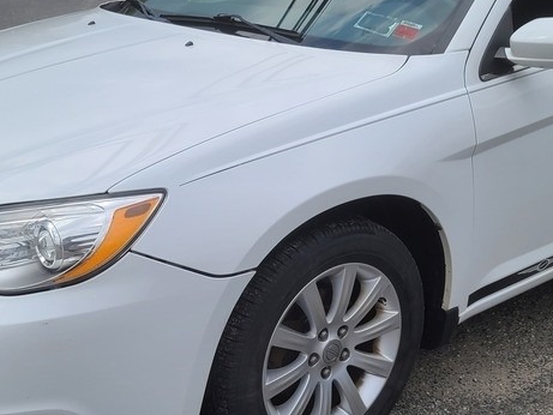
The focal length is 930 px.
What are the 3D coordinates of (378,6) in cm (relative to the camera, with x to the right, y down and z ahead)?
(33, -65, 300)

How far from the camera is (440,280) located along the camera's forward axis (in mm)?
2842

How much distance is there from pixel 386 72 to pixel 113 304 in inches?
42.0

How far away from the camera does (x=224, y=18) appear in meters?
3.21

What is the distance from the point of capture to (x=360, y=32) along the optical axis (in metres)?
2.92

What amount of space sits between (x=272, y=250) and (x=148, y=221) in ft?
1.14

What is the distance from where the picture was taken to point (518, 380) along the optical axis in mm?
3147

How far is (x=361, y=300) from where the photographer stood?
8.54 ft

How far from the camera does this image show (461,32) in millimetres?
2809

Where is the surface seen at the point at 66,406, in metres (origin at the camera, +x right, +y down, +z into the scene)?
(-0.48, 0.45, 2.12)

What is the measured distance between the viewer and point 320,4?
309 cm

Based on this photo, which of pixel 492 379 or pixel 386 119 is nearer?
pixel 386 119

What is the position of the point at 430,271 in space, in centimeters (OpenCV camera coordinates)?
(47, 20, 285)

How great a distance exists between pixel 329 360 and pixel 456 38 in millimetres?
1033

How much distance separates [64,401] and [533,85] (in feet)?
5.65

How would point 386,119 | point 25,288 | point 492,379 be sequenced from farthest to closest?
1. point 492,379
2. point 386,119
3. point 25,288

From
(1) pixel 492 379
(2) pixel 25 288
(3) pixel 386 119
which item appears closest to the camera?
(2) pixel 25 288

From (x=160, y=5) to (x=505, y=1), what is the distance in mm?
1364

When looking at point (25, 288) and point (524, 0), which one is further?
point (524, 0)

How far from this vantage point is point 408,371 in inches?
110

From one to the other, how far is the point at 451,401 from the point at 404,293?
21.1 inches

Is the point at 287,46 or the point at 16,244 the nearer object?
the point at 16,244

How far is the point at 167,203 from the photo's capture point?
216 centimetres
